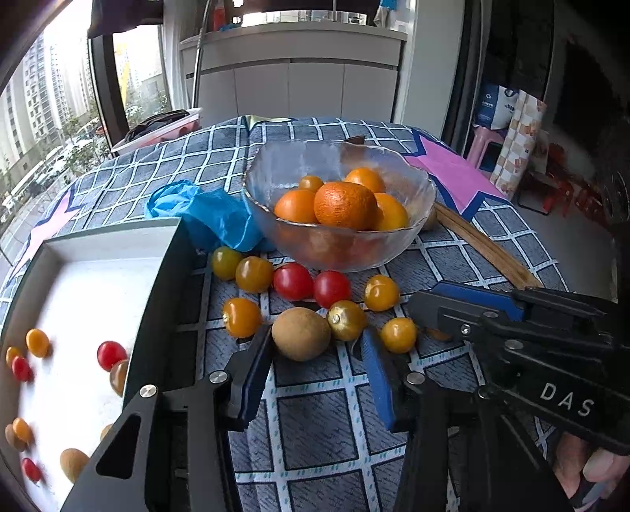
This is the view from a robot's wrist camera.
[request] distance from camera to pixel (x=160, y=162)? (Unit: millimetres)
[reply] 263 millimetres from the camera.
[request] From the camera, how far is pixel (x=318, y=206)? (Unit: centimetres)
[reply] It's 13.1 centimetres away.
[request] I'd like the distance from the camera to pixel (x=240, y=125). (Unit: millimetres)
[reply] Depth: 292 millimetres.
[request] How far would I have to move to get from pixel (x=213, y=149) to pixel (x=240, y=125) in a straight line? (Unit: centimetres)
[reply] Approximately 5.4 centimetres.
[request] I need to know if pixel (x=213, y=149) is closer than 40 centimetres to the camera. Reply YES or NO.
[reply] YES
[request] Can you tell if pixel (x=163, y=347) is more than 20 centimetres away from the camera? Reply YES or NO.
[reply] NO
